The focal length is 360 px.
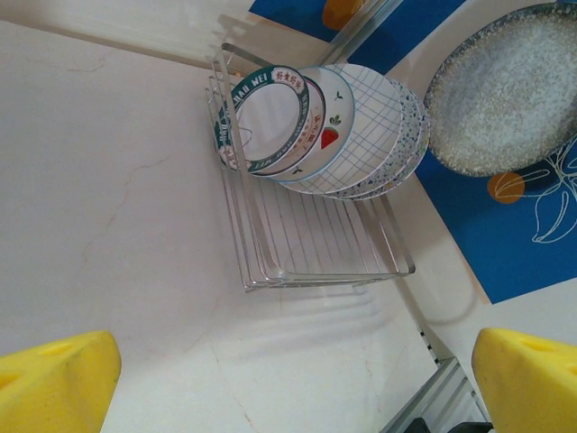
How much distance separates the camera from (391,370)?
0.609 m

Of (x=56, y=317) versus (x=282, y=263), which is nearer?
(x=56, y=317)

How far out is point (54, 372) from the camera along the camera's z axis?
2.81 inches

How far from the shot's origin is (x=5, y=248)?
34.5cm

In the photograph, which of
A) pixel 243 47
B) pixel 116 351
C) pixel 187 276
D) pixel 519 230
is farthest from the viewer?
pixel 243 47

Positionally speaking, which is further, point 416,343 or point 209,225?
point 416,343

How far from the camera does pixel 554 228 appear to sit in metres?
0.612

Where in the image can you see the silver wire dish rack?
[315,262]

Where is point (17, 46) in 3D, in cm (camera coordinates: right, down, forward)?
(-35.5, -22.1, 45.9)

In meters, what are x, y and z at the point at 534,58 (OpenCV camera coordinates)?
(0.363, -0.233, 0.519)

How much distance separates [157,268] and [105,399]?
36.4 centimetres

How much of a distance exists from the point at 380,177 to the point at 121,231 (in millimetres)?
381

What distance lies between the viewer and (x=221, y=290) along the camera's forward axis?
476 millimetres

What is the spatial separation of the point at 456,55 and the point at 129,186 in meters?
0.561

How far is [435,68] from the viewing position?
2.342ft

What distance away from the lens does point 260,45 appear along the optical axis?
2.395 ft

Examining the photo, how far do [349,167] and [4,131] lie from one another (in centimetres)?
45.4

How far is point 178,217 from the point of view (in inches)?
19.19
